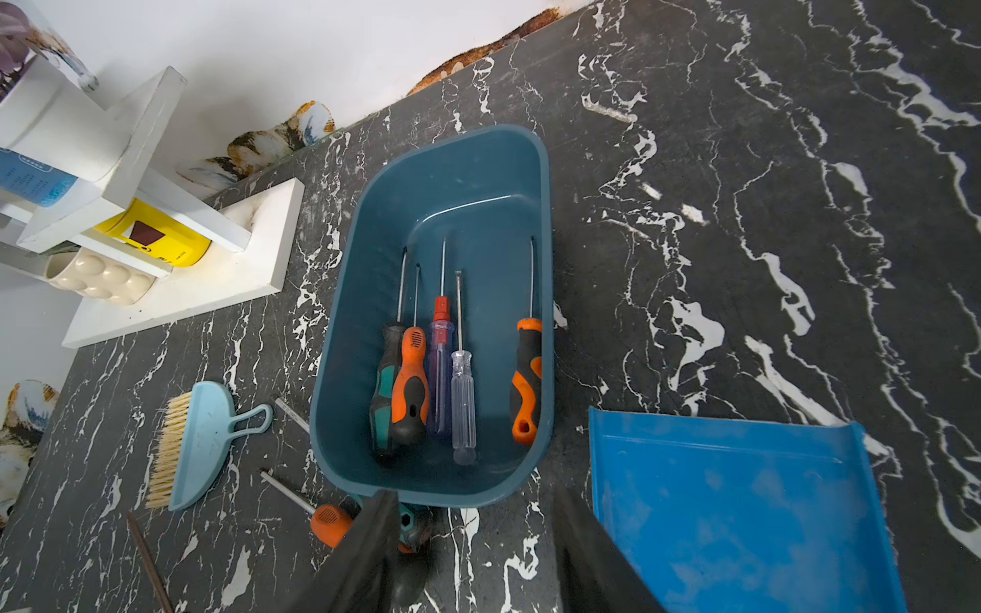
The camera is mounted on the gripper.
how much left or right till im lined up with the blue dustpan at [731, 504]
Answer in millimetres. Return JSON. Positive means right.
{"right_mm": 135}

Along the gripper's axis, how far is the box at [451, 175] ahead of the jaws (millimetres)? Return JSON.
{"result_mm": 265}

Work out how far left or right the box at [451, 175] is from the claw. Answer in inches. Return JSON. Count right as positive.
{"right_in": -1.0}

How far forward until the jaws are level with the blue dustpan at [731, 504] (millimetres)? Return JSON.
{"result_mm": 58}

